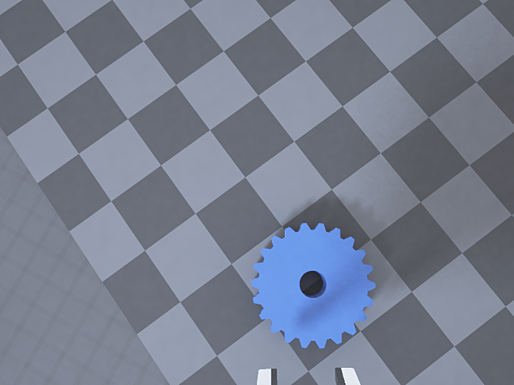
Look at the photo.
Relative to the hand, does the gear fall on the left or right? right
The surface at column 306, row 244, the surface at column 132, row 259: which is nearer to the fingertips? the surface at column 306, row 244
how far forward along the tool axis is the gear relative to the finger tips about 0.025 meters
How far is the surface at column 205, row 378 from me, looking through this camera? about 0.185 meters
Sideways, where's the surface at column 205, row 378 compared to the fingertips? 0.039 meters to the left
how much up/down does the arm need to go, in the tool frame, to face the gear straight on 0.018 meters up
